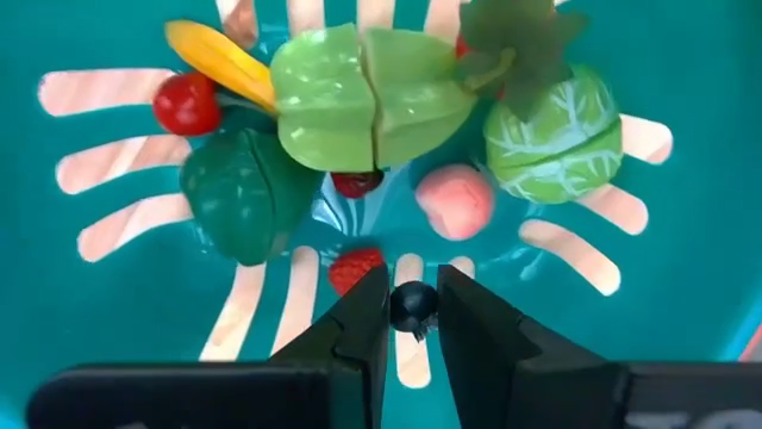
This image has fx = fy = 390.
If a tool sweeps the yellow banana leftward in the camera image, does the yellow banana get closer to the red strawberry at 355,267? no
Is the x-value of the red strawberry at 355,267 larger than that of the yellow banana in the image? yes
Measuring sideways from the red cherry at 186,104, which edge of the frame, left or right, could a ruler reach in the shortest distance? left
Suppose a light puff of air blows the cabbage slightly toward the camera's left. Do the cabbage and the red cherry at 186,104 end up closer together or further apart? closer together
If y counts upward from the bottom of the image, does min(y of the red strawberry at 355,267, y of the cabbage) equal the y of the red strawberry at 355,267? yes
